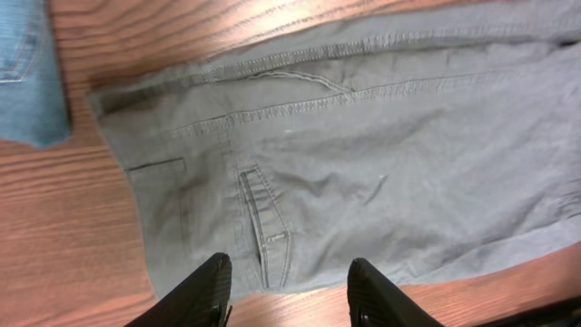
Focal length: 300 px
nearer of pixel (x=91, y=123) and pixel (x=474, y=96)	pixel (x=91, y=123)
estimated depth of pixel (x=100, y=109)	0.232 metres
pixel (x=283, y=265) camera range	0.310 metres
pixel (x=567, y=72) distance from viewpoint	0.318 metres
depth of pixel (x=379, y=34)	0.259 metres
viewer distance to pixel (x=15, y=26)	0.175 metres
